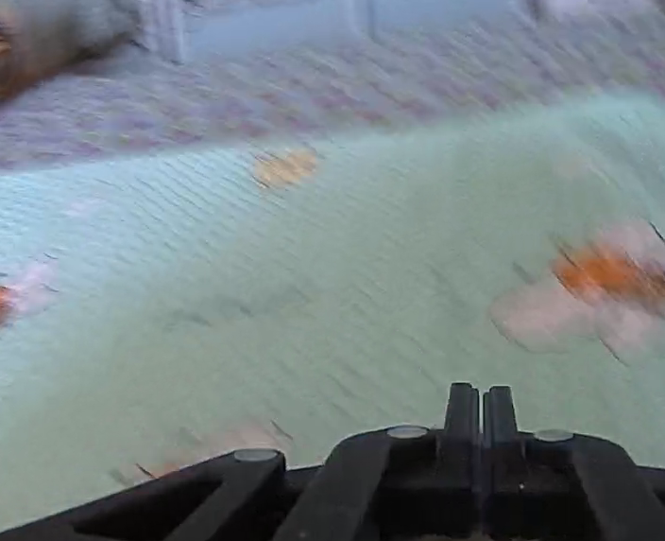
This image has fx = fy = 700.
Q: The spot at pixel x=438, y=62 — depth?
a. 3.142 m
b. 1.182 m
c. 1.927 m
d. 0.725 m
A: b
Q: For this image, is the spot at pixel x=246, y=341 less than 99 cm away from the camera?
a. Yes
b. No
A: a
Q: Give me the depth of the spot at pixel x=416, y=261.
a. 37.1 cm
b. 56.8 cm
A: b
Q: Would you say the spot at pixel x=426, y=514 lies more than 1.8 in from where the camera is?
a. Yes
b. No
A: a
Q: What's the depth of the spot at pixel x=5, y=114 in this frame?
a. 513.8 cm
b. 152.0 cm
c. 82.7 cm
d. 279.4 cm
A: b
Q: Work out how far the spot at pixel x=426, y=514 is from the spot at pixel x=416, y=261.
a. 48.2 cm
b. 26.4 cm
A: a
